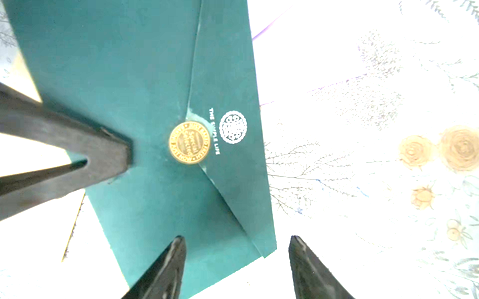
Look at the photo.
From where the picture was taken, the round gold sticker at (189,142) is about 10.2 centimetres away.
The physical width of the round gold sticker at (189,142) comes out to 2.4 centimetres.
